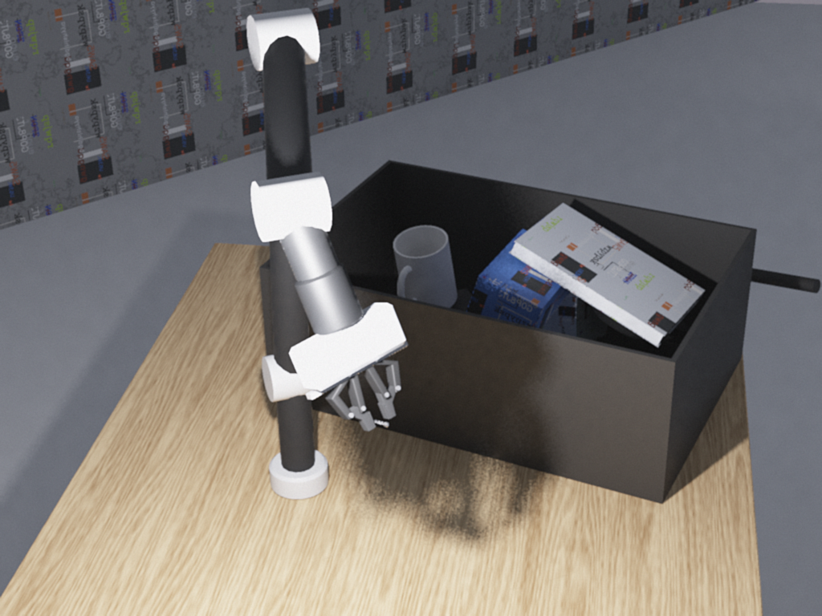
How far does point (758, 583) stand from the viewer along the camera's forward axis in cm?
172.7

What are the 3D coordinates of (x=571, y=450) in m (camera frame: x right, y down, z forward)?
(0.214, 0.190, 1.889)

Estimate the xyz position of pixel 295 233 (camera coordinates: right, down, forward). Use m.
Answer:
(-0.112, -0.072, 1.368)

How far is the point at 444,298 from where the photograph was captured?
2.117 m

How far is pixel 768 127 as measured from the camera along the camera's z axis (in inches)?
203.56

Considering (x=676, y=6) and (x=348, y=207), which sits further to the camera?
(x=676, y=6)

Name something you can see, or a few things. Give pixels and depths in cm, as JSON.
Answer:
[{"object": "mug", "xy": [425, 265], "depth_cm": 207.1}]

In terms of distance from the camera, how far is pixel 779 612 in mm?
2954

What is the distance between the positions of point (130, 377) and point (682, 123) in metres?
2.413

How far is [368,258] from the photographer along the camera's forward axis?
2.289m

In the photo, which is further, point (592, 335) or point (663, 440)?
point (592, 335)

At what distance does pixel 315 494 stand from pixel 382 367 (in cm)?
20.5

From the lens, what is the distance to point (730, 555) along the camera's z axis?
1773 mm

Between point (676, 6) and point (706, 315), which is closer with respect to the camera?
point (706, 315)

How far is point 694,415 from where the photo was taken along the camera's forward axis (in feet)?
6.344

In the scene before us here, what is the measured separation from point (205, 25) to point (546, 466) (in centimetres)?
314.6

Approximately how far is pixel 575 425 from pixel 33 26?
3.014 meters

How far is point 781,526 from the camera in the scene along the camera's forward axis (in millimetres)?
3196
